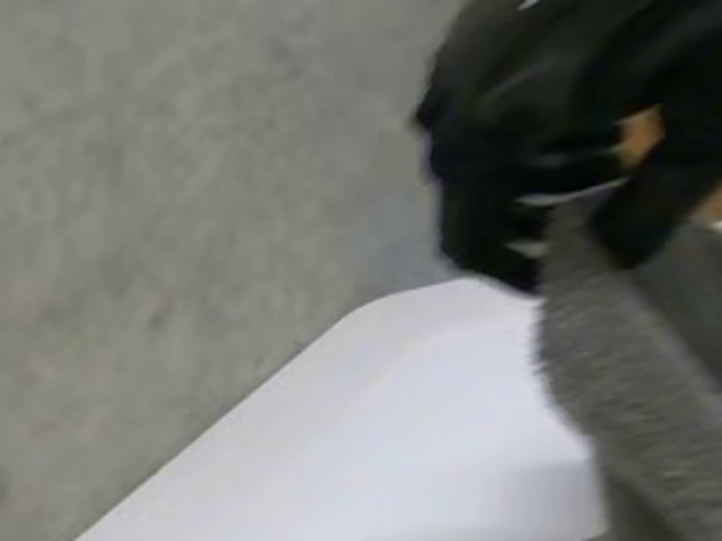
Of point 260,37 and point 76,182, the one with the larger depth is point 260,37.
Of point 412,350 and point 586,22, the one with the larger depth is point 412,350.
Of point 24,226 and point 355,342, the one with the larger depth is point 355,342.
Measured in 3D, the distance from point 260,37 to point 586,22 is 755 millimeters.
